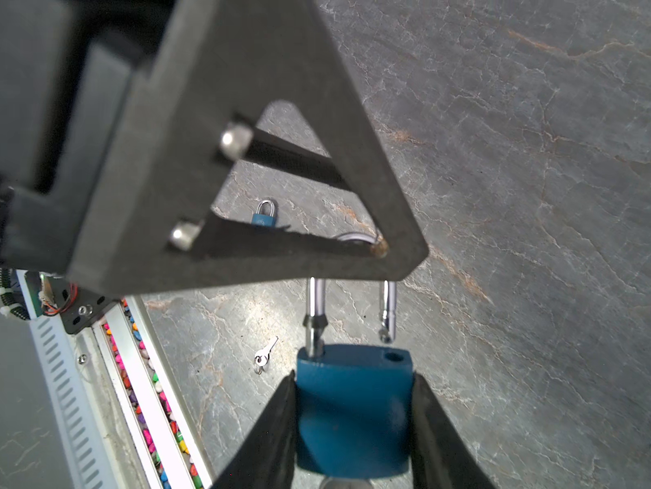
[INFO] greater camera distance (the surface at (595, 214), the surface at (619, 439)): the surface at (595, 214)
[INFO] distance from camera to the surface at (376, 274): 84 millimetres
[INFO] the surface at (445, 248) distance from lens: 260 millimetres
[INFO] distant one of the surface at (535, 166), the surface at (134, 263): the surface at (535, 166)
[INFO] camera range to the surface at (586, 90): 252 millimetres
